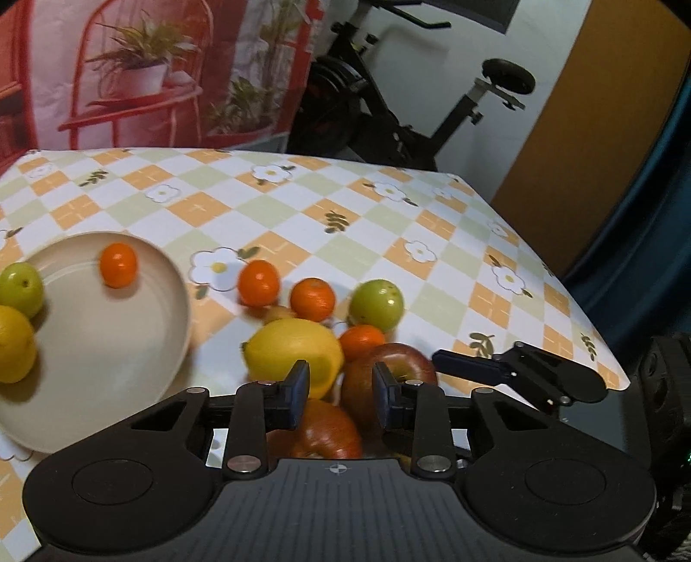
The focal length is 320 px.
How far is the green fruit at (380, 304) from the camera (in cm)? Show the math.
Real size ≈ 4.4 cm
Endpoints: (352, 297), (404, 311)
Size in the image = √((404 - 352)² + (311 - 297)²) = 54 px
Depth = focal length × real size / size in the image = 320 × 4.4 / 54 = 26.1 cm
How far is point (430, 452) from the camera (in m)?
0.063
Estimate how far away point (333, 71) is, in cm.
112.3
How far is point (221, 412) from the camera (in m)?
0.090
